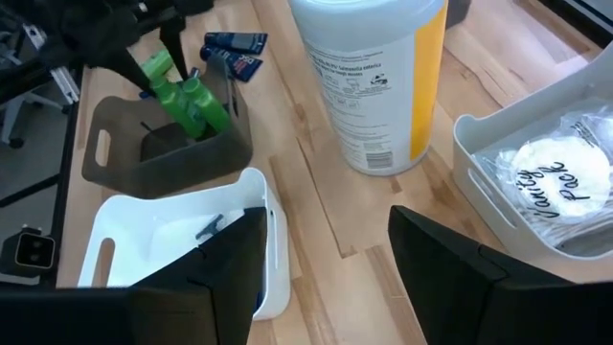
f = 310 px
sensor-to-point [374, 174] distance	34.7 cm
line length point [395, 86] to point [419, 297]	16.9 cm
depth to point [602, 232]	23.9 cm
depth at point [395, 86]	22.3 cm
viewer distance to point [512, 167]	25.8 cm
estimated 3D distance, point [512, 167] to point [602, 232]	7.9 cm
